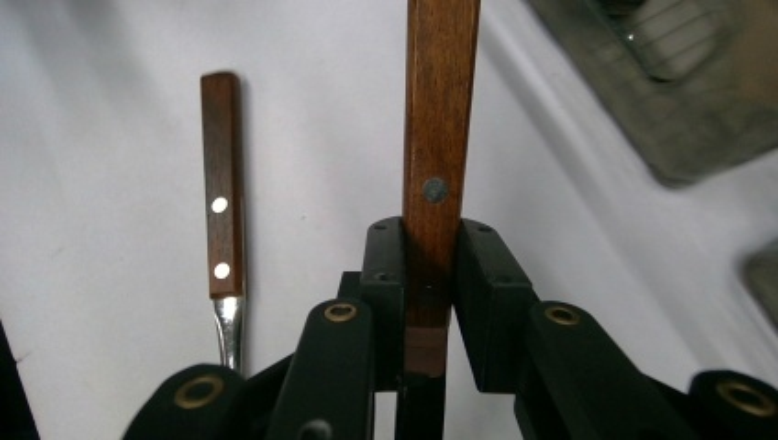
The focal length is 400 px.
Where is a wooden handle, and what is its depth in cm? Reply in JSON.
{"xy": [219, 85], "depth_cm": 17.2}
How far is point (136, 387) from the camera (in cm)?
15.7
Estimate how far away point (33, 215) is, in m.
0.17
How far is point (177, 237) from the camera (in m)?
0.17
